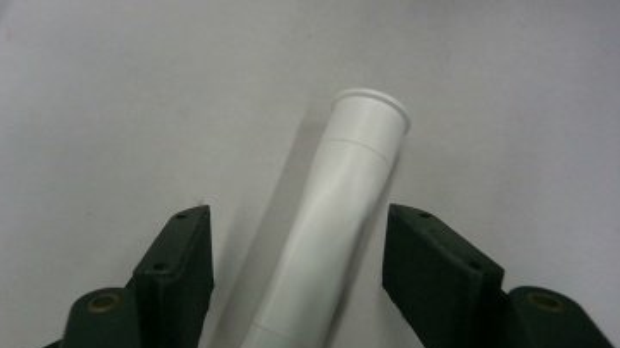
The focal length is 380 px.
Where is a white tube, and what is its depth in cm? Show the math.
Pixel: (369, 124)
Opposite edges: (293, 225), (354, 249)
Span in the image = sqrt((354 - 293)^2 + (249 - 225)^2) = 66 px
True span ≈ 1.8 cm
Distance = focal length * true span / span in the image = 380 * 1.8 / 66 = 10.4 cm
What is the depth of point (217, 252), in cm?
12.4
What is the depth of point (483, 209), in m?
0.132
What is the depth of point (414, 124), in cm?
14.1
